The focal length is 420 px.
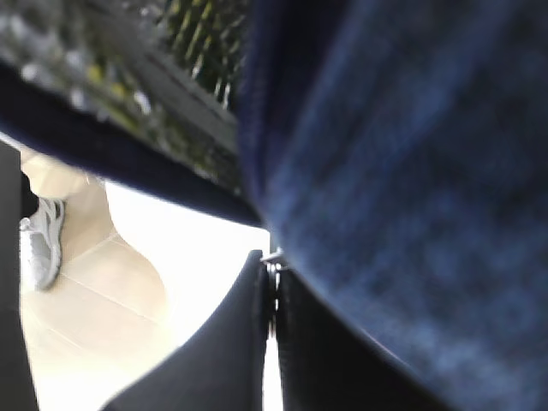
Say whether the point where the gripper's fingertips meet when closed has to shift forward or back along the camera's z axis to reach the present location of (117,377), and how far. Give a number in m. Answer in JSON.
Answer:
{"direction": "forward", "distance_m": 0.906}

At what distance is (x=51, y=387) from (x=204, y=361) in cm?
129.1

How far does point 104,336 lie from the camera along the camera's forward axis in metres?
1.090

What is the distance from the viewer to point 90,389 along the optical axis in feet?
3.452

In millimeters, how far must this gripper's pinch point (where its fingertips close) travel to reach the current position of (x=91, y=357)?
1149

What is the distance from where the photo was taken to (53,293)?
1231 mm

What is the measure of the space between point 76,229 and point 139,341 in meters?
0.443

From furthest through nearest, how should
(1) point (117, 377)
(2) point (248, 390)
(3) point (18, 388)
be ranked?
(1) point (117, 377), (3) point (18, 388), (2) point (248, 390)

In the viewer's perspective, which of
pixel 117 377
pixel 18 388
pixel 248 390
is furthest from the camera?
pixel 117 377

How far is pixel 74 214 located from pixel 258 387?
4.583ft

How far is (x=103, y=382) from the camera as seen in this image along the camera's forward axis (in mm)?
1042

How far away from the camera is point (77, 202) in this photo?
1328 mm

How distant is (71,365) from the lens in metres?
1.107

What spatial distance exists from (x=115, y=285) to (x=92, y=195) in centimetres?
32.7

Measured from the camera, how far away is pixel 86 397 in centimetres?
104.9

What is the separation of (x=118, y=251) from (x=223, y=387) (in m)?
1.206

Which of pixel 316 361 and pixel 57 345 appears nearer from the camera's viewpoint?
pixel 316 361

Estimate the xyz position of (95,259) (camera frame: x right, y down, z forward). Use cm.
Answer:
(-51.4, 20.1, 120.3)

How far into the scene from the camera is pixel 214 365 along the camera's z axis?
67 millimetres

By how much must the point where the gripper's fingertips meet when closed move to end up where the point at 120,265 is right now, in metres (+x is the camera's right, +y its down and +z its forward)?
(-0.424, 0.184, 1.031)

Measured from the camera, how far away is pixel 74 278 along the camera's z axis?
1.214m

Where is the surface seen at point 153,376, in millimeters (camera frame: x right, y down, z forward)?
(-18, 28, 64)

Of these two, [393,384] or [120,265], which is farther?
[120,265]

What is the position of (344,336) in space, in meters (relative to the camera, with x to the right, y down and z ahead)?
(0.012, 0.027, 0.077)

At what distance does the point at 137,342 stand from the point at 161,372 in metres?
1.079
